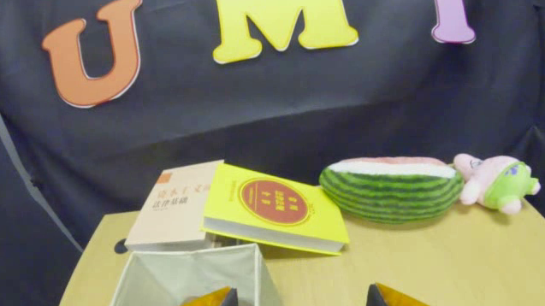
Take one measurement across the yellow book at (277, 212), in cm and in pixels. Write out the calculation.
Actual size ≈ 26.3 cm
Edges: (209, 195), (346, 230)
Apparent size = √((346 - 209)² + (230 - 195)²) = 141 px
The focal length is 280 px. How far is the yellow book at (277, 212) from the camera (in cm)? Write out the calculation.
Depth = focal length × actual size / apparent size = 280 × 26.3 / 141 = 52.2 cm
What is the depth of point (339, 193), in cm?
56.2
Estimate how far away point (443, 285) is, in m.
0.42
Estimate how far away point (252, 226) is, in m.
0.45
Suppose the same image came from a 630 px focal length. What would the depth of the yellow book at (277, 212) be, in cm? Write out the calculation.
Depth = focal length × actual size / apparent size = 630 × 26.3 / 141 = 117.5 cm
